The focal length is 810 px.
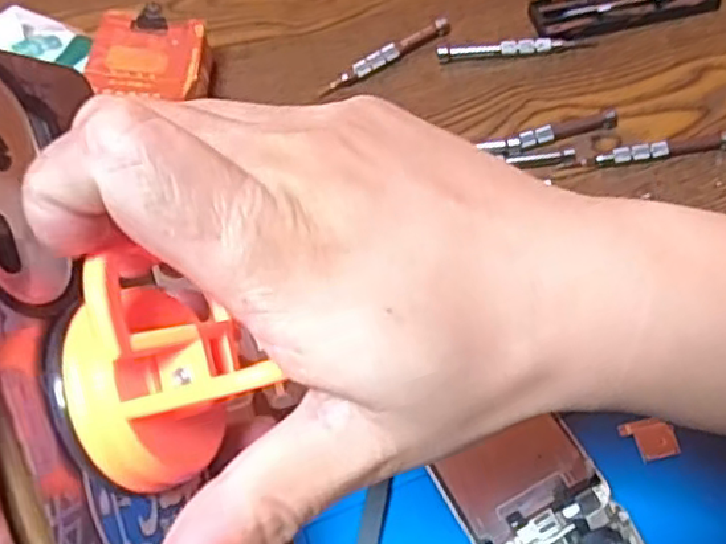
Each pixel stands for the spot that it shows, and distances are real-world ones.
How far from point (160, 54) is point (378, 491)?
0.999ft

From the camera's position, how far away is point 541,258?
19.9 centimetres

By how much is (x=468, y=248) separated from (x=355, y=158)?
0.034 m

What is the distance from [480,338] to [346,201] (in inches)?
1.75

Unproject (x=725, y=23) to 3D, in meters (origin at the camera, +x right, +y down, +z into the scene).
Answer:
(0.246, -0.170, 0.525)

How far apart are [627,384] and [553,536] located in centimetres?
15.7

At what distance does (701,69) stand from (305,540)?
0.377 meters

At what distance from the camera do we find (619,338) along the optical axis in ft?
0.648

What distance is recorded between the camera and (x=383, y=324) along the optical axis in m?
0.181

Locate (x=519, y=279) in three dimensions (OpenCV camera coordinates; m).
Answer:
(0.039, 0.002, 0.197)

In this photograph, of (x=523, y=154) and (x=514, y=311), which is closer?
(x=514, y=311)

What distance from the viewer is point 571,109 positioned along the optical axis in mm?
495

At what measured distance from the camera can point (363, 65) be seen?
534mm

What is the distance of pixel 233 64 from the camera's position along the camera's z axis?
22.05 inches

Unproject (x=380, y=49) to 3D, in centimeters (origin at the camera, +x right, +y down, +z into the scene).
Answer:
(1.4, -14.4, 54.0)

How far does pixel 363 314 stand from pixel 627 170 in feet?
1.073

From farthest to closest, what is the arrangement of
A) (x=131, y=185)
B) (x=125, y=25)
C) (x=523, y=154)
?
1. (x=125, y=25)
2. (x=523, y=154)
3. (x=131, y=185)

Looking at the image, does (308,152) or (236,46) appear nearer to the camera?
(308,152)

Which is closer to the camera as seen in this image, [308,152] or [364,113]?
[308,152]

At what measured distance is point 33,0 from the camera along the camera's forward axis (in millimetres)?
640

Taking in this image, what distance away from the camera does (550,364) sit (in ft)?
0.655

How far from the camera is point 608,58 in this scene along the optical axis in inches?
20.31

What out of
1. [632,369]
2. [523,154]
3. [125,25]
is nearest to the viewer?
[632,369]
